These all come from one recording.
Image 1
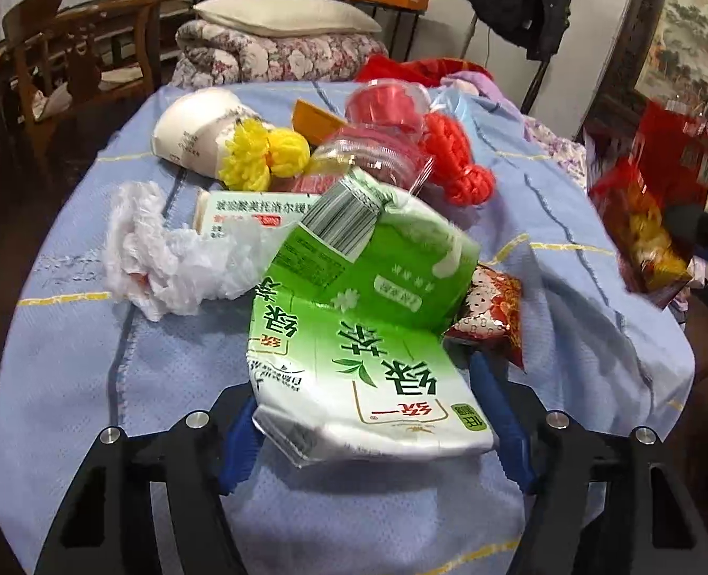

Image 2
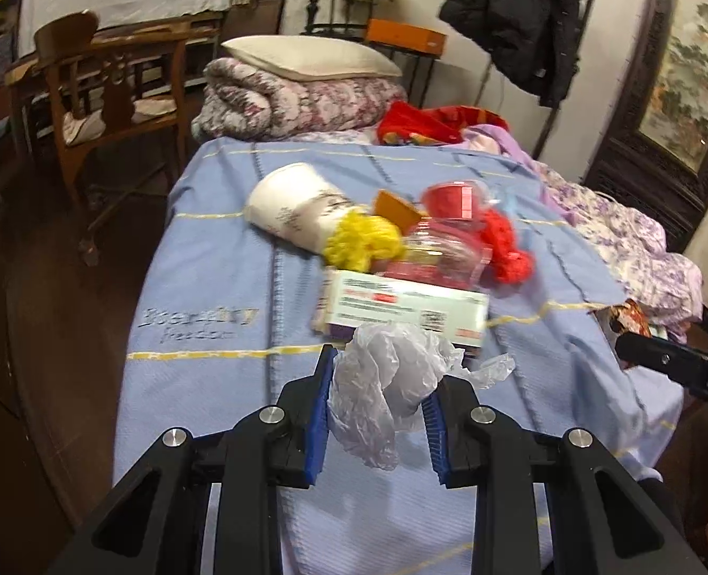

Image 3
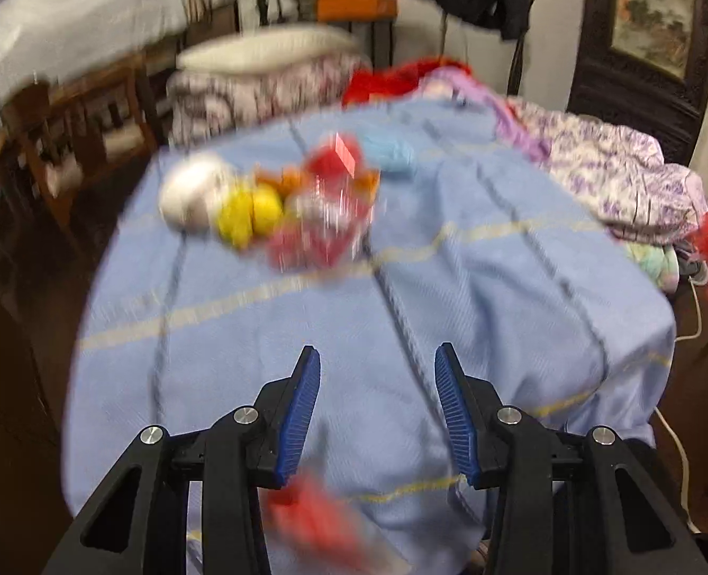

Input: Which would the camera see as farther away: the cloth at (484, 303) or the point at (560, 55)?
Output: The point at (560, 55), I'd say.
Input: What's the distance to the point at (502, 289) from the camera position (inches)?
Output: Estimated at 8.1 in.
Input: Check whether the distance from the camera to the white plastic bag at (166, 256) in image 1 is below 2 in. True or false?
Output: False
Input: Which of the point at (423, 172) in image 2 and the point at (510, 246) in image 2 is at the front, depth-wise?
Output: The point at (510, 246) in image 2, it seems.
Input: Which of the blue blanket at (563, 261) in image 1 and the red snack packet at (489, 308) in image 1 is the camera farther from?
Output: The blue blanket, by depth.
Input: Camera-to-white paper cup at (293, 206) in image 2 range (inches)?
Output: I'd say 10.1 in.
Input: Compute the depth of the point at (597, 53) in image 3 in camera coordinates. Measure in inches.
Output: Depth: 28.3 in.
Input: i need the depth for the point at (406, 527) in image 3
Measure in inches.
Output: I'd estimate 5.2 in.
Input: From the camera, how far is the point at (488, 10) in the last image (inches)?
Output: 29.1 in or so.
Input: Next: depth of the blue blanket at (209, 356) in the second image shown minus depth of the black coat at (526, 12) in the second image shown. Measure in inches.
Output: Just about -14.5 in.
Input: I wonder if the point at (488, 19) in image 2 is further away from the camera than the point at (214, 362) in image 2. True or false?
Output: True
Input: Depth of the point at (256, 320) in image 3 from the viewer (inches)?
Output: I'd say 8.3 in.
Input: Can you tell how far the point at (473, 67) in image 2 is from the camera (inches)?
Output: 50.8 in.
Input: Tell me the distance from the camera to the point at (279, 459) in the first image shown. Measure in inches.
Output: Its depth is about 4.2 in.
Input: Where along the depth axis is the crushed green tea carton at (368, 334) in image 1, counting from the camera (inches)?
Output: It's about 4.5 in away.
